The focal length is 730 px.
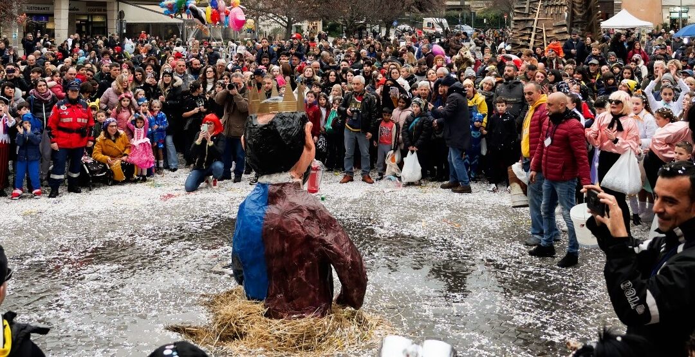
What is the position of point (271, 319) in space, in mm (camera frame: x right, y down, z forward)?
(-514, 960, 4949)

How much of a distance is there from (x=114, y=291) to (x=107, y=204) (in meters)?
3.78

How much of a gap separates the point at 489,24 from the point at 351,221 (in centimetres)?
5230

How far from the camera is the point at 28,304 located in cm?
617

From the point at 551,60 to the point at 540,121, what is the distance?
34.2 feet

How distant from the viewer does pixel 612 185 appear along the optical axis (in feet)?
25.0

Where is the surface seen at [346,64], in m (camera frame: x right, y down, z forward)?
(-0.02, -2.53, 16.20)

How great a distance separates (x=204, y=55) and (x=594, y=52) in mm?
11376

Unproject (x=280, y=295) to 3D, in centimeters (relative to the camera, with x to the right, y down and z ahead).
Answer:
(-46, 79, 494)

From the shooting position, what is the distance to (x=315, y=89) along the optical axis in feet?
40.0

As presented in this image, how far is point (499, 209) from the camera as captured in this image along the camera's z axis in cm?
966

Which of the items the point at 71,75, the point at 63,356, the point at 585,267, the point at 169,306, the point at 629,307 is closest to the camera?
the point at 629,307

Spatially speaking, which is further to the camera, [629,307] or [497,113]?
[497,113]

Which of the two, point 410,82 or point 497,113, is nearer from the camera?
point 497,113

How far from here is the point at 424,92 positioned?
1158 cm

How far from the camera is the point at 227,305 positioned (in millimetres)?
5320

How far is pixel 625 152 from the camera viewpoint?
7.88 meters

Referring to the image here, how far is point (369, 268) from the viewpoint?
717 cm

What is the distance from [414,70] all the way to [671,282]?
12637mm

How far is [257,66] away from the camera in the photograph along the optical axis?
62.0 ft

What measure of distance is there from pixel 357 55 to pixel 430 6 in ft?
90.2

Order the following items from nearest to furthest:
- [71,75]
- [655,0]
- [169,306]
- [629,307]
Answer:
[629,307] < [169,306] < [71,75] < [655,0]
